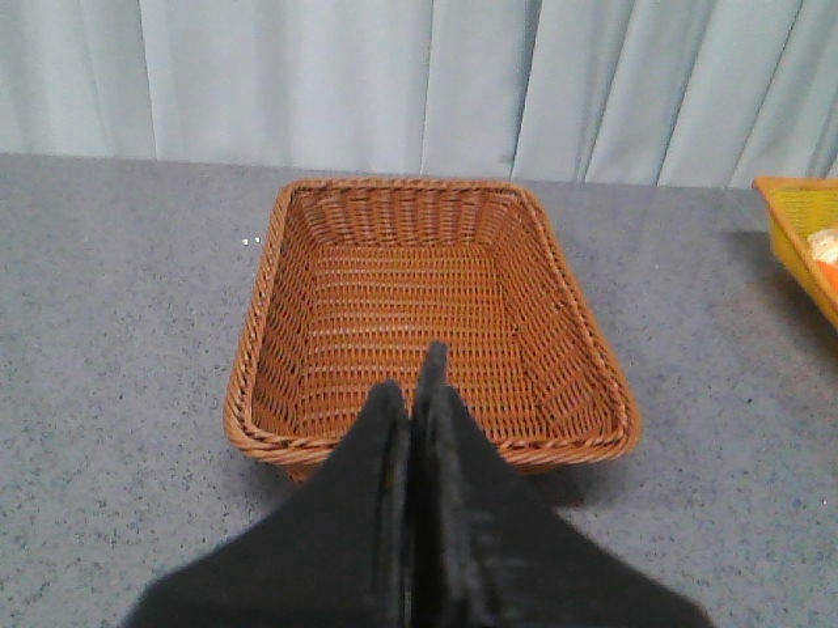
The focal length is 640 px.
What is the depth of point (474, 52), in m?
0.71
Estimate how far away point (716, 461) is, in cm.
44.9
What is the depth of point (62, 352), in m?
0.49
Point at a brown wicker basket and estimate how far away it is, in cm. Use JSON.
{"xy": [380, 267], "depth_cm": 59.6}
